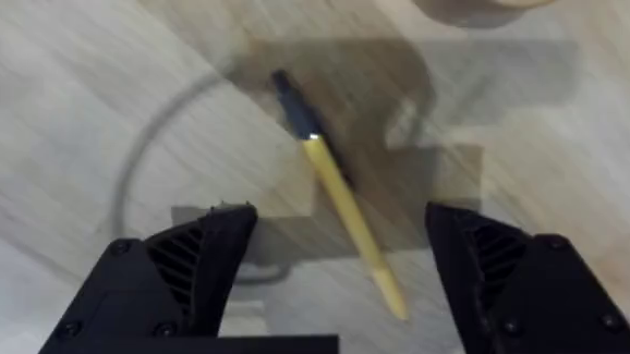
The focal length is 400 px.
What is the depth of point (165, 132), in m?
0.18
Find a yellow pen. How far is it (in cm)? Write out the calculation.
Location: (344, 219)
Endpoints: (277, 72), (407, 311)
Size in the image = sqrt((407 - 277)^2 + (311 - 72)^2) = 272 px
Physical size ≈ 13.9 cm
Distance = focal length * physical size / size in the image = 400 * 13.9 / 272 = 20.4 cm
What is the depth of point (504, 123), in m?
0.19
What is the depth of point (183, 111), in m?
0.18
